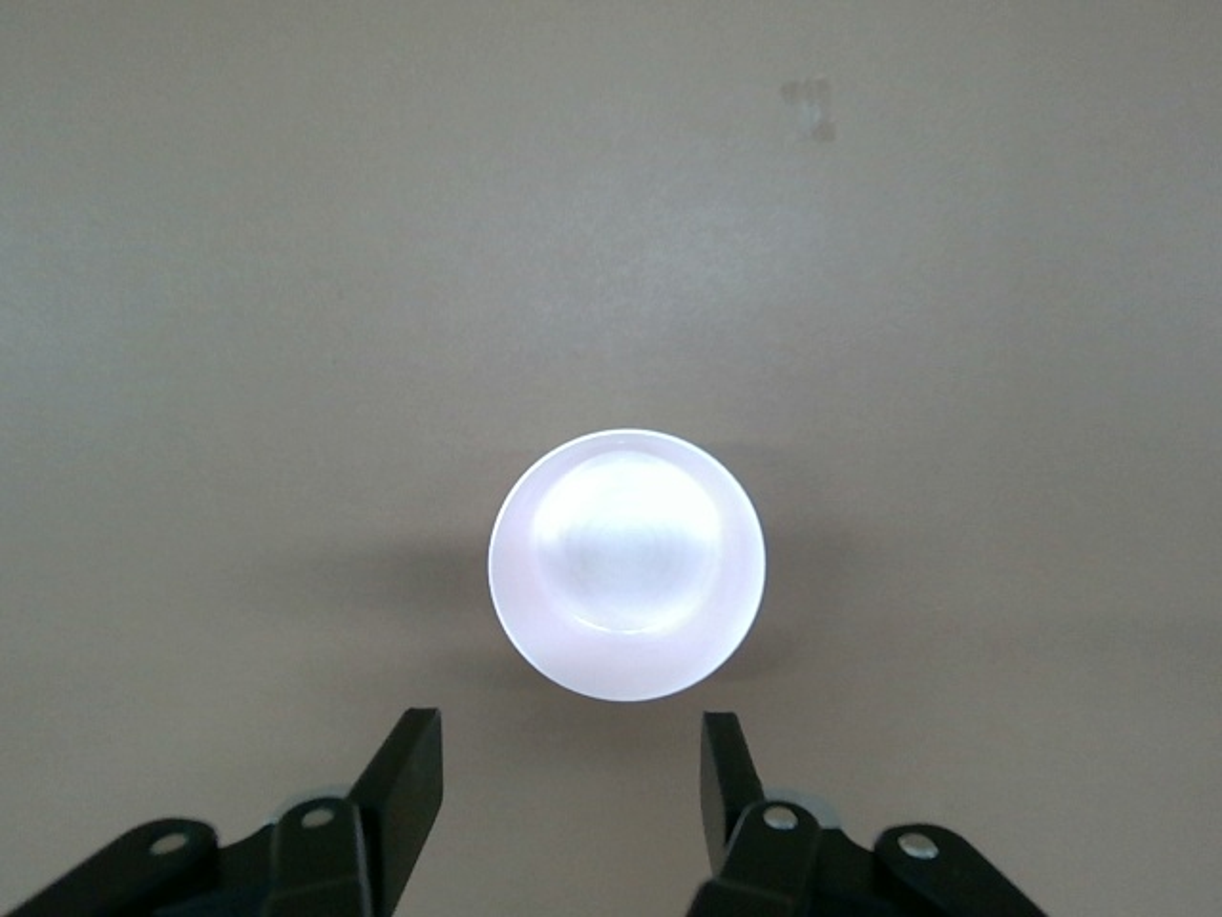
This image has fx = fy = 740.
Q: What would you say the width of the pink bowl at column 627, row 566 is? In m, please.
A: about 0.123 metres
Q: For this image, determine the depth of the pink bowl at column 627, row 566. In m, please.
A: about 0.358 metres
